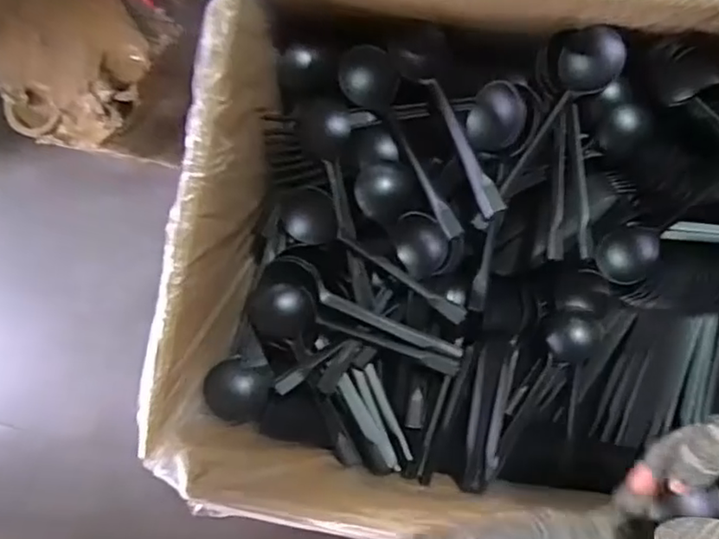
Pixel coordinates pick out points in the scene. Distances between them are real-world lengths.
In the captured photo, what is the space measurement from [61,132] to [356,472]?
95.3cm

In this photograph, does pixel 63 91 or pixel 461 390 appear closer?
pixel 461 390

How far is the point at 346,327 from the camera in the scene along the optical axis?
0.402 m

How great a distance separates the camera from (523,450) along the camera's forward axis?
15.48 inches

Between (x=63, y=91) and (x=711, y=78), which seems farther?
(x=63, y=91)

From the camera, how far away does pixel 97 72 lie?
3.674 feet

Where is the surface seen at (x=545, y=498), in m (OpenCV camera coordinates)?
(0.123, 0.152, 0.378)

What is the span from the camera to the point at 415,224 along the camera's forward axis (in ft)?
1.276

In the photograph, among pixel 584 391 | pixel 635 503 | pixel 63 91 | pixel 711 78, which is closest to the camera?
pixel 635 503

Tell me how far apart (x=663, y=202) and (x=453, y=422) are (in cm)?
20.1

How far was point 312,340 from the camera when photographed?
0.426 metres

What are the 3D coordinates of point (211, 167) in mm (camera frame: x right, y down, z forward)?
(-83, -59, 379)

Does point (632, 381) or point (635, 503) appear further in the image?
point (632, 381)

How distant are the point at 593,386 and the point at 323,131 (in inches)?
9.75

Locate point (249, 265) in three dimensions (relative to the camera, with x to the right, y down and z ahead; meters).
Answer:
(-0.077, -0.002, 0.464)

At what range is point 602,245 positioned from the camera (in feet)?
1.264

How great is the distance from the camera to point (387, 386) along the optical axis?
41.7 centimetres

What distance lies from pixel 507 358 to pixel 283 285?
158mm

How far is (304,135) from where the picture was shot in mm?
418

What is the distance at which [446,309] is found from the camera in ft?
1.240

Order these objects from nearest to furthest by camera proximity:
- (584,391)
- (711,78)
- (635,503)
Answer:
1. (635,503)
2. (711,78)
3. (584,391)

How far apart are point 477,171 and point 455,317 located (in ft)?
0.297

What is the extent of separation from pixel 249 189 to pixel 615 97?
0.246 meters
